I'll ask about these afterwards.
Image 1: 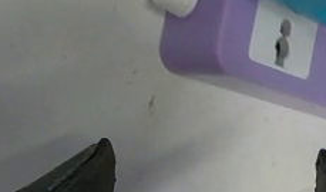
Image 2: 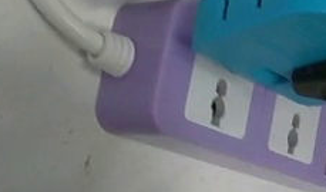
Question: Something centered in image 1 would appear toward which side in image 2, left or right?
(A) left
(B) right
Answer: A

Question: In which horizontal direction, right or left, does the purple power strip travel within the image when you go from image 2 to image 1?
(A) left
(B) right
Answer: B

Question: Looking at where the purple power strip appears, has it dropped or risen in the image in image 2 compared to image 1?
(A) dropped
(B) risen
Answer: A

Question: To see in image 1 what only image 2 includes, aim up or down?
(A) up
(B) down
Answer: A

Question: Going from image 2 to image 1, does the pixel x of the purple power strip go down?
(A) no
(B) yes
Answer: A

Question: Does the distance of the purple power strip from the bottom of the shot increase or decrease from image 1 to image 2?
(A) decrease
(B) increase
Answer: A

